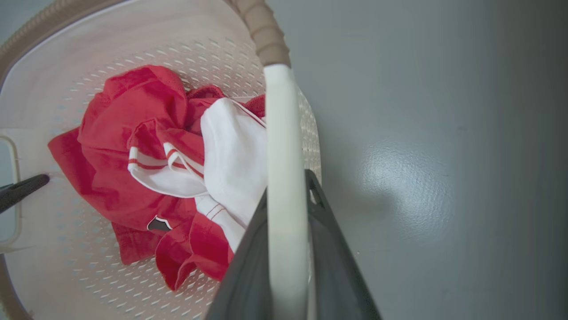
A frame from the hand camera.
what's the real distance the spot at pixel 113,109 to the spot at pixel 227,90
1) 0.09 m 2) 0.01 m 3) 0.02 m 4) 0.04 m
1
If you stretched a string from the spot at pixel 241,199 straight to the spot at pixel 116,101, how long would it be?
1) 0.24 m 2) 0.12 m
2
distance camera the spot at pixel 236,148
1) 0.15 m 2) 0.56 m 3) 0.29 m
1
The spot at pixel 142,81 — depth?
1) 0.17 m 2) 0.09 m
1
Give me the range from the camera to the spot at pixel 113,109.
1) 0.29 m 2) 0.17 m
2
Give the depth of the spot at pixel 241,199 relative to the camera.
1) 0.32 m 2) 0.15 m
2
